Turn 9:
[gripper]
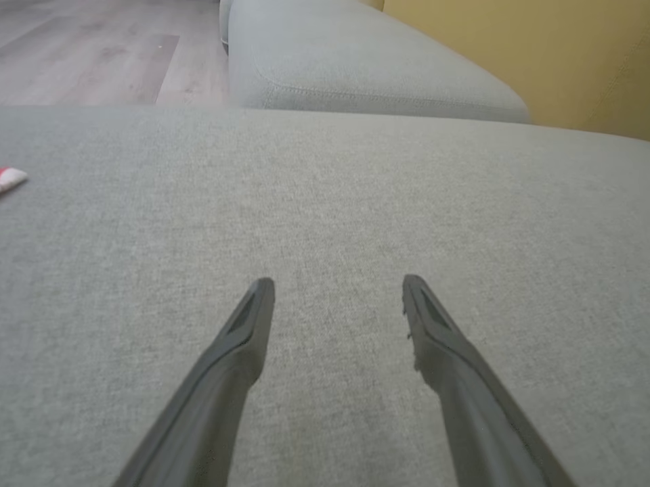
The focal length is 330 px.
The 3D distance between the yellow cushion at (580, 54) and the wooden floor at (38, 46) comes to eighty-three inches.
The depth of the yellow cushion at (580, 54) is twenty-three inches.
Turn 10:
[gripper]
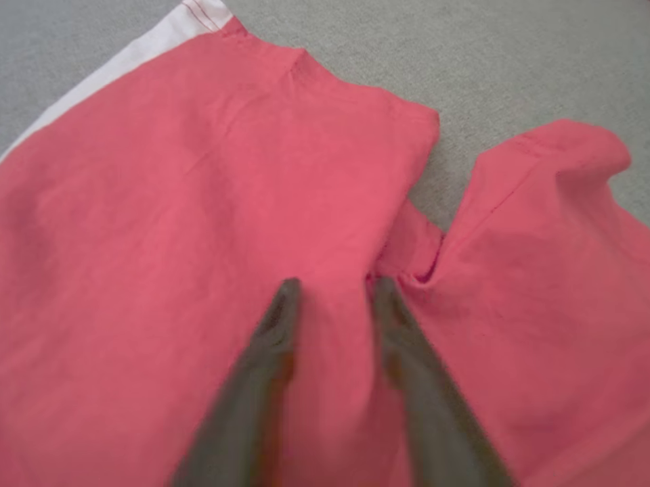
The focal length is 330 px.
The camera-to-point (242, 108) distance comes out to seven inches.
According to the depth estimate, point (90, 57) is seven inches from the camera.
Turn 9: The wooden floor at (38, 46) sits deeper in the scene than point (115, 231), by fifty-four inches.
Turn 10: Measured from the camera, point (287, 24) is eight inches away.
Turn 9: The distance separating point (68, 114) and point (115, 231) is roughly seven inches.
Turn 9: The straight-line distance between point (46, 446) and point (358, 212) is seven inches.
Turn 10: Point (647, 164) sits seven inches from the camera.
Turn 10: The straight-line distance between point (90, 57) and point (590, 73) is twelve inches.
